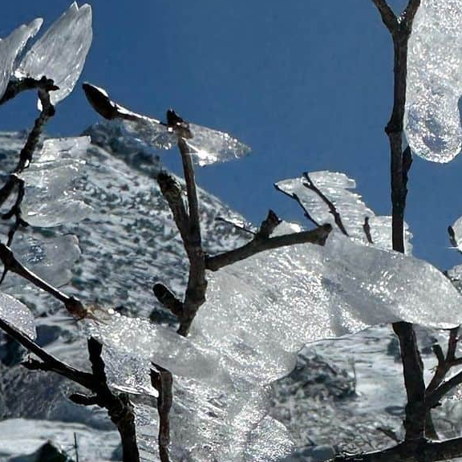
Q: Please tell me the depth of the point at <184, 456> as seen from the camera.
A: Along the camera's viewing axis, the point at <184, 456> is 41.8 cm out.
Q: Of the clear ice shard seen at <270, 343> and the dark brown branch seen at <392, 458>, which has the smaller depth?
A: For the clear ice shard seen at <270, 343> versus the dark brown branch seen at <392, 458>, closer to the camera is the clear ice shard.
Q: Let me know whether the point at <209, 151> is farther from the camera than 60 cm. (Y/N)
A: N
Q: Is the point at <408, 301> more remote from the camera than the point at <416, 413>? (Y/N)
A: N
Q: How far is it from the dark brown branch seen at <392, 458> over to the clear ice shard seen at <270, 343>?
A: The direct distance between the dark brown branch seen at <392, 458> and the clear ice shard seen at <270, 343> works out to 9.1 cm.
